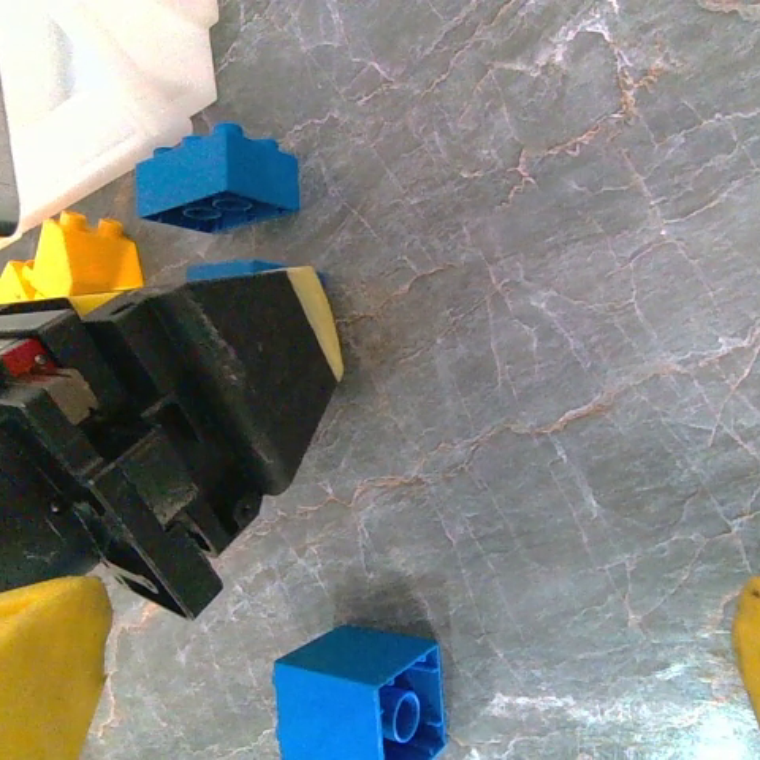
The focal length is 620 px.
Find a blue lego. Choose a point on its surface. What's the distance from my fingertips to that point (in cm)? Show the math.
Where the fingertips would meet: pixel (423, 607), depth ≈ 9.3 cm
Blue lego: pixel (360, 692), depth ≈ 16.2 cm
Forward = object depth - fingertip depth = 16.2 - 9.3 = 6.9 cm
Right of the fingertips ≈ -1.6 cm
Down from the fingertips ≈ 4.9 cm
Distance = √(forward² + right² + down²) = √(6.9² + (-1.6)² + 4.9²) = 8.6 cm
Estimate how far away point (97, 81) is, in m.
0.203
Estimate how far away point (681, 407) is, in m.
0.148
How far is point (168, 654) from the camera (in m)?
0.259
